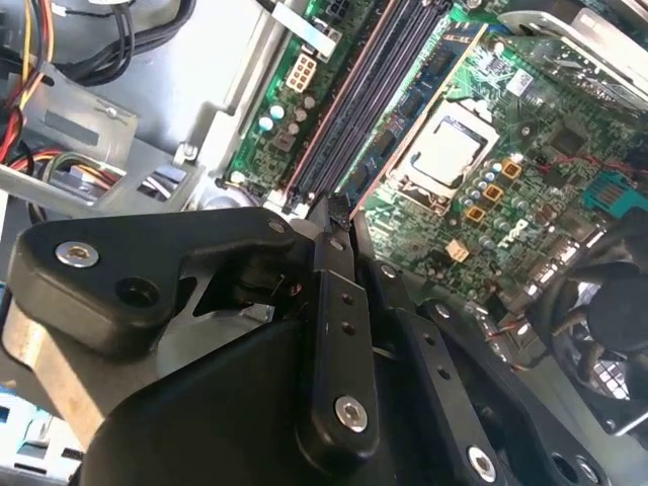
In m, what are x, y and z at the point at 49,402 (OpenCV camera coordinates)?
(-0.050, 0.029, 0.072)

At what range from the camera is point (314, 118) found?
0.800ft

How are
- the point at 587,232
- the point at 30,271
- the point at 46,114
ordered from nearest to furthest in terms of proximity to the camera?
1. the point at 30,271
2. the point at 46,114
3. the point at 587,232

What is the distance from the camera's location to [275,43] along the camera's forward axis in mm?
238

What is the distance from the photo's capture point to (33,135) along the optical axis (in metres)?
0.207

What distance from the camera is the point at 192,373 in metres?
0.065

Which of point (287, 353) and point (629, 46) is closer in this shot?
point (287, 353)

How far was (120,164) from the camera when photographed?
21.6 cm

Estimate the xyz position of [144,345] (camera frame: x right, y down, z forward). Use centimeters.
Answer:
(-3.1, 1.8, 6.8)

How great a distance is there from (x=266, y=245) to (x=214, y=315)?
0.022 metres

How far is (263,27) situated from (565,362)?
0.264 metres

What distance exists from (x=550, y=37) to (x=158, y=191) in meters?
0.212

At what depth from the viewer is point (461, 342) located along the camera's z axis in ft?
0.340

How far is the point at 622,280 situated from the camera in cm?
21.9

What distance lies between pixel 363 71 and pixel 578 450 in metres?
0.206

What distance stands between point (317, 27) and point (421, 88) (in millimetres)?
96

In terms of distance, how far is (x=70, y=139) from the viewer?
0.684 feet

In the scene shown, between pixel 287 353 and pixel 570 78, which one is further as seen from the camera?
pixel 570 78

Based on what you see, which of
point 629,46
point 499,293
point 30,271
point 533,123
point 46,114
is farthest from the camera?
point 499,293

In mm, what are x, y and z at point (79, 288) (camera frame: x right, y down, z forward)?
(-39, 7, 64)

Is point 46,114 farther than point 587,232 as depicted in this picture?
No

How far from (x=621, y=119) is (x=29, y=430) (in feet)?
1.181

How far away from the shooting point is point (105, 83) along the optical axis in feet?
0.746
